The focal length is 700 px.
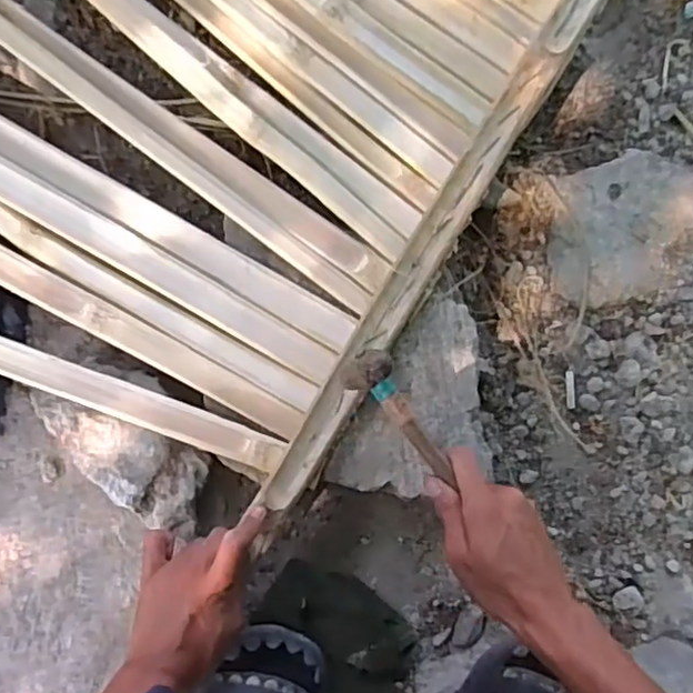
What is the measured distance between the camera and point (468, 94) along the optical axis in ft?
2.114

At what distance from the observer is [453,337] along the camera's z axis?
25.32 inches

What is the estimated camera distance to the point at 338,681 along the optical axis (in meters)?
0.612

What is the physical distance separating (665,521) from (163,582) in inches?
19.61

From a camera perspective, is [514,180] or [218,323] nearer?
[218,323]

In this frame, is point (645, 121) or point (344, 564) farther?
point (645, 121)

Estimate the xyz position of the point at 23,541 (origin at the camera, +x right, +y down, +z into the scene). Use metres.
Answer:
(-0.301, 0.182, 0.637)

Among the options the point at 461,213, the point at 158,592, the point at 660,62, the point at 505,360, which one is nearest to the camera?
the point at 158,592

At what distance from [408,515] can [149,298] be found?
1.045 ft

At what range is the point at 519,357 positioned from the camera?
703mm

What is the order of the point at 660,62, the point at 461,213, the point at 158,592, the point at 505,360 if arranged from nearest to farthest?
the point at 158,592, the point at 461,213, the point at 505,360, the point at 660,62

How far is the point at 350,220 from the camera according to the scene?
63.2 centimetres

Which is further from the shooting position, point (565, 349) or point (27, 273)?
point (565, 349)

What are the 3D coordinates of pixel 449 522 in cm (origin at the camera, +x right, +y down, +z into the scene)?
(8.0, 13.8, 53.9)

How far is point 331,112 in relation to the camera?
0.642 metres

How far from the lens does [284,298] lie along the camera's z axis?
63.2 centimetres

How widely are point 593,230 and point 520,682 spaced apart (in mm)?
445

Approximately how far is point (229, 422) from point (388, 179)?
0.257 meters

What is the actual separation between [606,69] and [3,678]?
0.851 metres

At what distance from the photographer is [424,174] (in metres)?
0.646

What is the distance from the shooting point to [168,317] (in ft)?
2.040

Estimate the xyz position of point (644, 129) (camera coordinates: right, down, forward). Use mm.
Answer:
(311, -223, 769)

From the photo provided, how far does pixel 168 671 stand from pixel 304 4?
0.559 m
